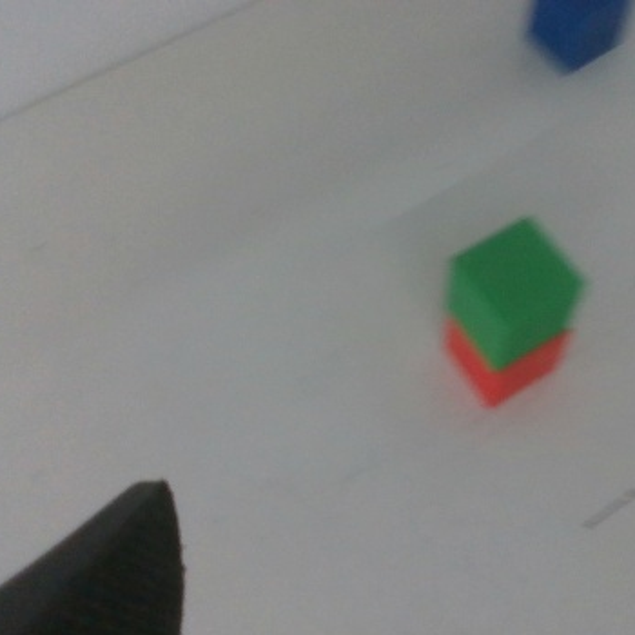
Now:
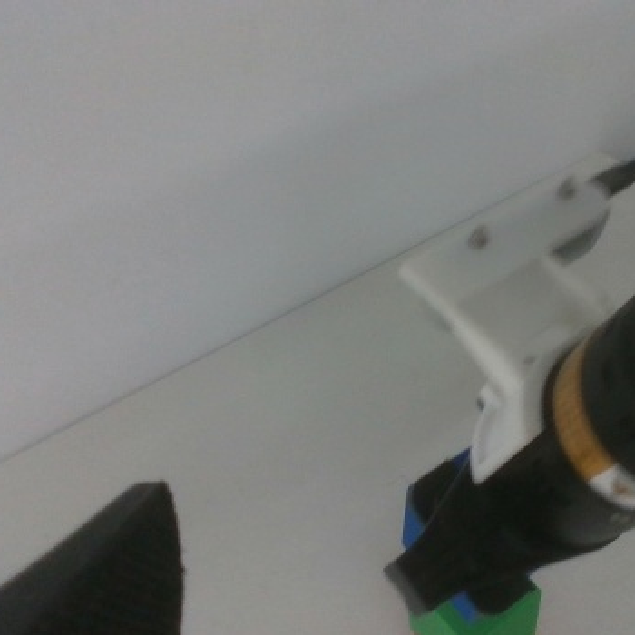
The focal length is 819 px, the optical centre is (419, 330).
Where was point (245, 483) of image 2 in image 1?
[267, 147]
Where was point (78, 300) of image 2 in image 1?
out of view
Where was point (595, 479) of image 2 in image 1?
moved
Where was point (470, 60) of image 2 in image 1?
out of view
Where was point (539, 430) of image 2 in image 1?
moved
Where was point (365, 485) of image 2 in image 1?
[395, 158]
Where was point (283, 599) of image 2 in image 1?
[308, 266]
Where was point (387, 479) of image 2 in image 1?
[418, 153]
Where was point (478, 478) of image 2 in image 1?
moved
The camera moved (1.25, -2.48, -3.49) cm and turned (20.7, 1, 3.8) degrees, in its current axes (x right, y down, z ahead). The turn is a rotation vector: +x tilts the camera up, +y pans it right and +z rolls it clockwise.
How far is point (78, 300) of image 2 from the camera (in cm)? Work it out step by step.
Same point in image 1: out of view, so can't triangulate
Depth ≈ 59.8 cm
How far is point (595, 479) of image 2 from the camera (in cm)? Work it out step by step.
Same point in image 1: it moved, so can't triangulate
Depth ≈ 22.6 cm
